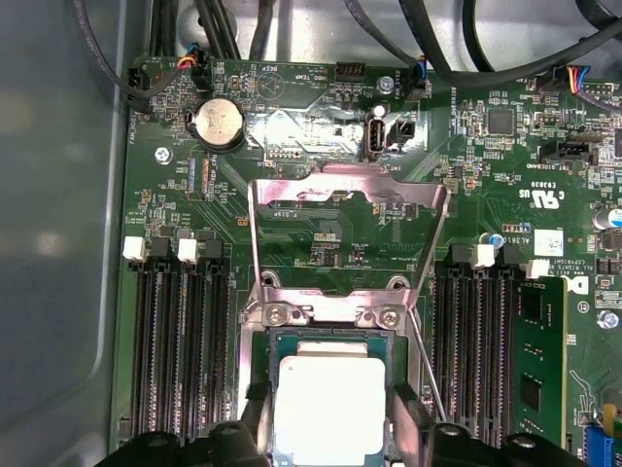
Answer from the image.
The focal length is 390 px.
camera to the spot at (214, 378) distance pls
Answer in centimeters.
Its depth is about 15.9 cm.
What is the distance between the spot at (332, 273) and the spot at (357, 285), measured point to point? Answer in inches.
About 0.5 in.
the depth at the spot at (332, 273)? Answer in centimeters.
16.4 cm or so.
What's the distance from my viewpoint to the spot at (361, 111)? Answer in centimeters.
16.8 cm.
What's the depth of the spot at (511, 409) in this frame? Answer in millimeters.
The depth is 158 mm.
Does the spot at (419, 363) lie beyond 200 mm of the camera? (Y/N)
N.
